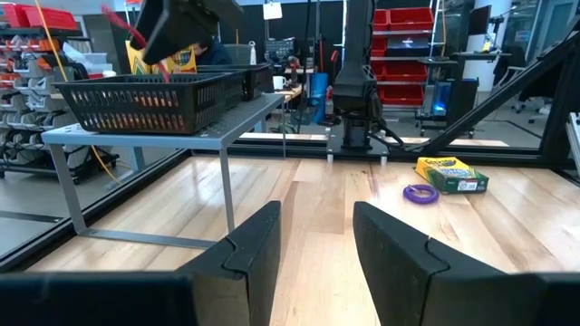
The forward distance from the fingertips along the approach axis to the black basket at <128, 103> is 19.4 cm.
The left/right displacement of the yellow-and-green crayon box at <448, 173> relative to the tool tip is 24.1 cm to the right.
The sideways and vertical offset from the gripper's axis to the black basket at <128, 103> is 17.3 cm to the left and 1.5 cm up.
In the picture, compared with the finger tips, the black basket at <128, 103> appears higher.
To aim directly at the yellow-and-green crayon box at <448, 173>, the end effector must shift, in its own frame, down.
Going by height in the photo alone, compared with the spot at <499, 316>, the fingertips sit higher.
